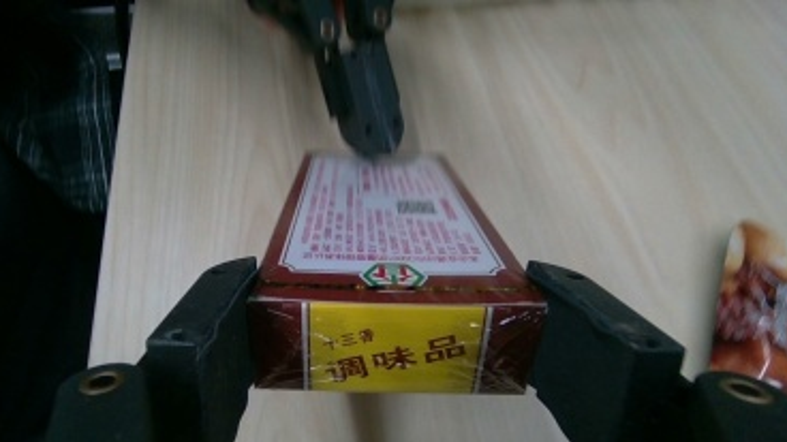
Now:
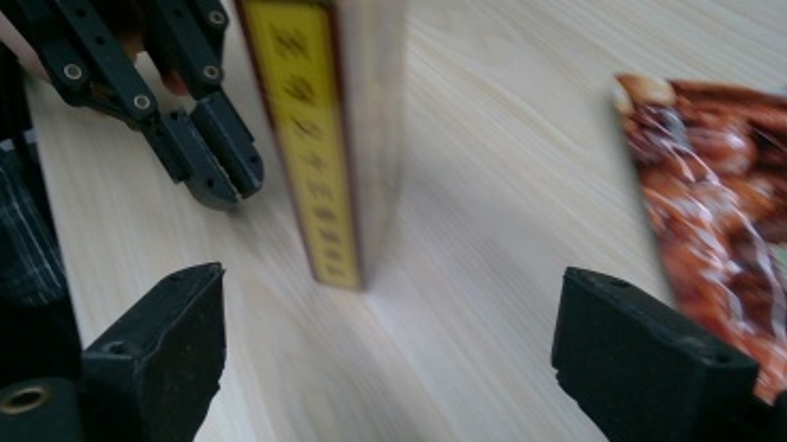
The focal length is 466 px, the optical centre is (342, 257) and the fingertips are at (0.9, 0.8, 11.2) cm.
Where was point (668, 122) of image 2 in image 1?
[777, 301]
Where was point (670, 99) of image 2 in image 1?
out of view
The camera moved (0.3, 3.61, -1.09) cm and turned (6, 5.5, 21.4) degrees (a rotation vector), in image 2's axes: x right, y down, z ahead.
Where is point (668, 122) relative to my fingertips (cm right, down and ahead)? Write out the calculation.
Match in image 1: (777, 301)
Lens distortion: small
Corrected for the turn = (777, 301) rotated by (-6, -5.5, -21.4) degrees = (696, 202)
Shift in y = 202 - 122 = 80 px
Pixels from centre = 202 - 257 = -55 px
Depth = (focal length * move down - pixels from centre * move ahead) / shift = (466 * 3.61 - (-55) * (-1.09)) / 80 = (1682.26 - 59.95) / 80 = 1622.31 / 80 = 20.3 cm
Right of the camera ~ 14.4 cm
Down from the camera ~ -5.9 cm
Offset = (right, down, depth) - fingertips = (14.4, -5.9, 20.3) - (0.9, 0.8, 11.2) = (13.5, -6.7, 9.1) cm
Between the fingers? no
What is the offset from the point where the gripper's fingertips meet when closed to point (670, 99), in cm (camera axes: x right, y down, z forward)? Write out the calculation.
Match in image 1: out of view, so can't triangulate
Depth by eye ~ 20.7 cm
Right of the camera ~ 14.7 cm
Down from the camera ~ -7.2 cm
Offset = (right, down, depth) - fingertips = (14.7, -7.2, 20.7) - (0.9, 0.8, 11.2) = (13.8, -8.0, 9.5) cm
Between the fingers? no
